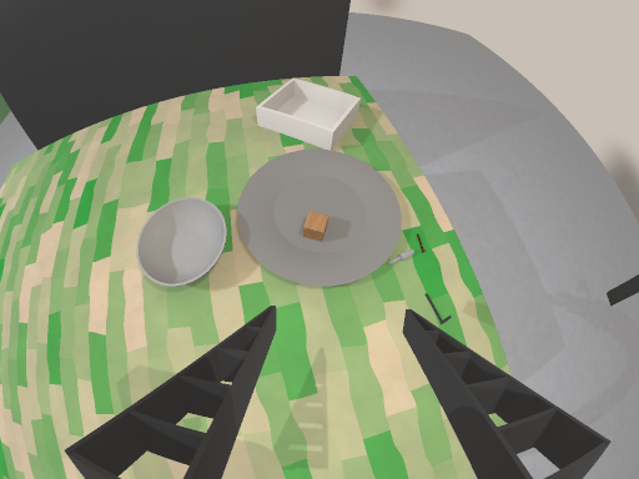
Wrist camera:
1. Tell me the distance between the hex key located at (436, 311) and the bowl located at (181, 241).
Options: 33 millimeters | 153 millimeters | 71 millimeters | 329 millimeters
329 millimeters
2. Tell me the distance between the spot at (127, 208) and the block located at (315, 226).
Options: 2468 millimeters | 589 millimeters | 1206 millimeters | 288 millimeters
288 millimeters
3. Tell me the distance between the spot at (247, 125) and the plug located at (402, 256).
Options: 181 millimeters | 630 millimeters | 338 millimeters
338 millimeters
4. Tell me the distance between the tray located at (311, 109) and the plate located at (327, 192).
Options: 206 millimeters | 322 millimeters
206 millimeters
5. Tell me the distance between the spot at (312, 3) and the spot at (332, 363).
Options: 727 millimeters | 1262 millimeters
727 millimeters
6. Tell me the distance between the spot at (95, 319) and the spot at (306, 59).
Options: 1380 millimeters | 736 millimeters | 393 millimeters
736 millimeters
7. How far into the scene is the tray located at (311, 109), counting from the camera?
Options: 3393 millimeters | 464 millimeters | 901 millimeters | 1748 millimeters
464 millimeters
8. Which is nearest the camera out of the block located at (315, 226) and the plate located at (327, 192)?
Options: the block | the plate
the block
